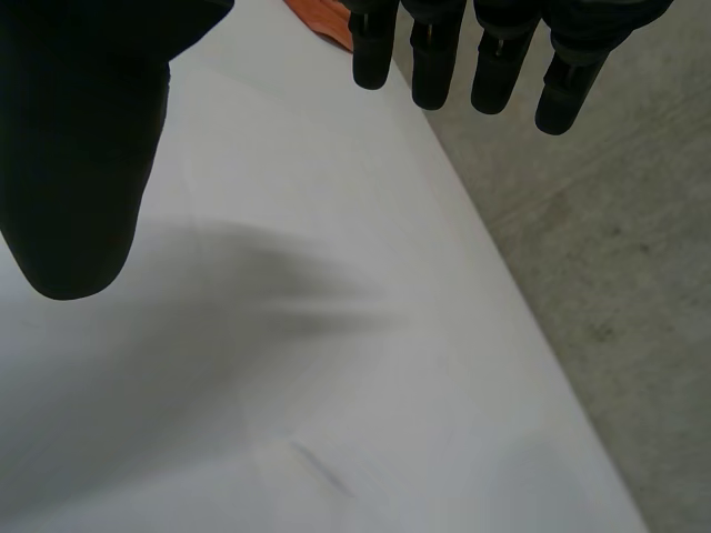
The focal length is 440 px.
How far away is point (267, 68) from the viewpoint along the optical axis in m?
0.38

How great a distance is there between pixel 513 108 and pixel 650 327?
37.1cm

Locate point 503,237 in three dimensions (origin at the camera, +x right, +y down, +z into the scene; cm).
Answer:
(23.6, -4.0, 67.8)

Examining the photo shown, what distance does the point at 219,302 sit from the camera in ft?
0.70

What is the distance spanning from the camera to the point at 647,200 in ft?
1.86

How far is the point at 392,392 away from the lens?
279 millimetres

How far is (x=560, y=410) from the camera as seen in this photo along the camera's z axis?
1.673 feet

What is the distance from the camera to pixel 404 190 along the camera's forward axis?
486 mm

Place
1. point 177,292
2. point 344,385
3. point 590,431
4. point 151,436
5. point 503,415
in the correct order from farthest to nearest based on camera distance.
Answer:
point 590,431, point 503,415, point 344,385, point 177,292, point 151,436

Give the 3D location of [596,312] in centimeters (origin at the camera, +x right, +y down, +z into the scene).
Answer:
(33.3, 6.8, 59.2)

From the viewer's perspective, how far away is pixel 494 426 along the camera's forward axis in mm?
358

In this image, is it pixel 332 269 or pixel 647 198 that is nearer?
pixel 332 269

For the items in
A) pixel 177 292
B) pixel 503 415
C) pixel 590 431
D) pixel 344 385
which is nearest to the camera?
pixel 177 292

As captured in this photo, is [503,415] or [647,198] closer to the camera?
[503,415]

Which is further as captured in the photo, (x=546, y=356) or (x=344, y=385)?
(x=546, y=356)

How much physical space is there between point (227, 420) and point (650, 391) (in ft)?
1.87

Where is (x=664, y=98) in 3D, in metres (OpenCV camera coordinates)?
(0.405, -0.213, 0.560)

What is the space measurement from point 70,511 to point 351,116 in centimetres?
42.9

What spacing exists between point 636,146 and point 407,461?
54.6cm

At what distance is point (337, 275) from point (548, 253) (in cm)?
45.1

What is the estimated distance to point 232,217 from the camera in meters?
0.25

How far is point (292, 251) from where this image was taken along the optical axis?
0.905ft

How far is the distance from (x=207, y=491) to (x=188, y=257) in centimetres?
10.5
